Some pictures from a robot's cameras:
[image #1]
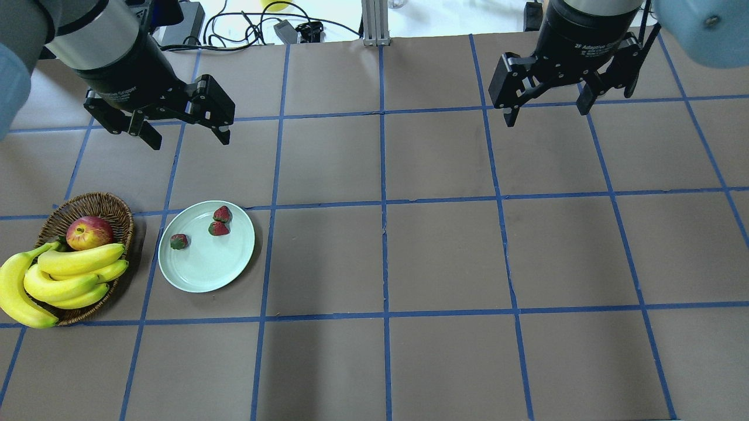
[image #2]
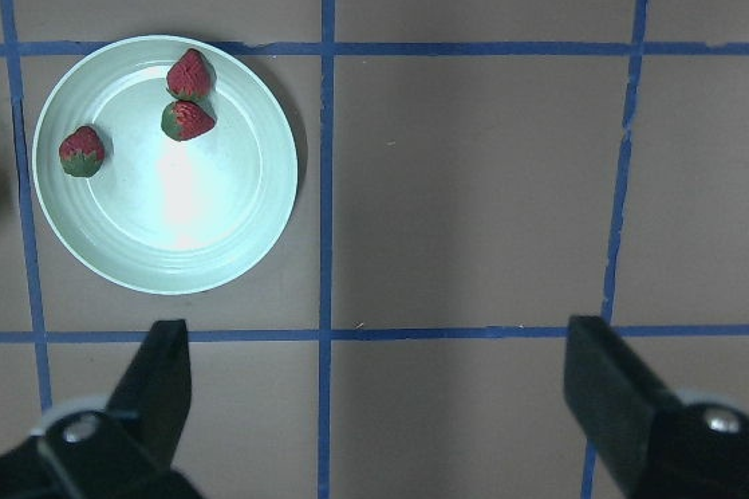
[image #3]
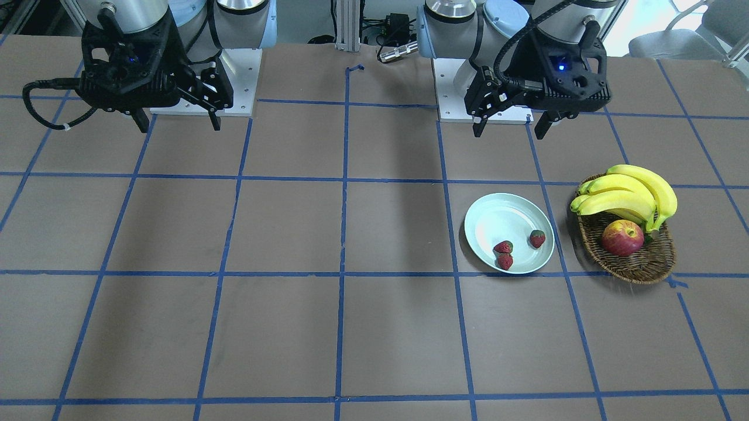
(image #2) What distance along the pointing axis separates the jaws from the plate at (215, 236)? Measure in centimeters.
32.8
